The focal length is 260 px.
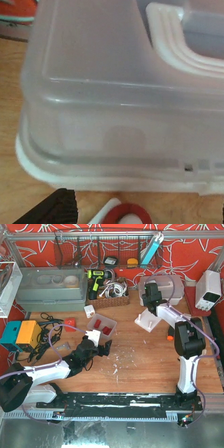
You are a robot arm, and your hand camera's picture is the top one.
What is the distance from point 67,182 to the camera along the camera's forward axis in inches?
6.26

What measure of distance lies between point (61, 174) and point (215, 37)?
119mm

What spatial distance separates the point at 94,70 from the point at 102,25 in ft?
0.090

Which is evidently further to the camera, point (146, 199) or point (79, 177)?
point (146, 199)

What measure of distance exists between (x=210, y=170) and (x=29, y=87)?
4.20 inches

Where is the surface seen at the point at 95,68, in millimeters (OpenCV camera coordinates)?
(-6, -18, 113)

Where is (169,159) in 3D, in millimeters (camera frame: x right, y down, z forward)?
(33, 26, 145)

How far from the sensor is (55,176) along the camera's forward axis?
15.4 cm

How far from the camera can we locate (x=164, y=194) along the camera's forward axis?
22.9 cm

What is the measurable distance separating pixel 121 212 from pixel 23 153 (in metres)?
0.066

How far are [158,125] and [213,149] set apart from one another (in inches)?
1.57

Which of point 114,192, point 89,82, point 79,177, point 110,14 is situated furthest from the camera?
point 114,192

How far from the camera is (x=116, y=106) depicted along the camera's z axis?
112 mm

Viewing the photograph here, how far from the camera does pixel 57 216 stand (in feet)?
0.269

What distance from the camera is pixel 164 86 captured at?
113 mm

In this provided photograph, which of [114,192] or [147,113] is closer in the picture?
[147,113]

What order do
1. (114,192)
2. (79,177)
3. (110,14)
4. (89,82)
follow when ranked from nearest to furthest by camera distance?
1. (89,82)
2. (110,14)
3. (79,177)
4. (114,192)

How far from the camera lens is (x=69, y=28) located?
122 millimetres

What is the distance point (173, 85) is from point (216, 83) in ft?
0.072

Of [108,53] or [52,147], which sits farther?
[52,147]

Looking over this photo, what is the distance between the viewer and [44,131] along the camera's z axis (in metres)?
0.129

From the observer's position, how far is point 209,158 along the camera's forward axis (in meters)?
0.146

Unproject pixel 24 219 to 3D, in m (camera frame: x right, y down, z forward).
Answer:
(-0.023, 0.028, 0.072)
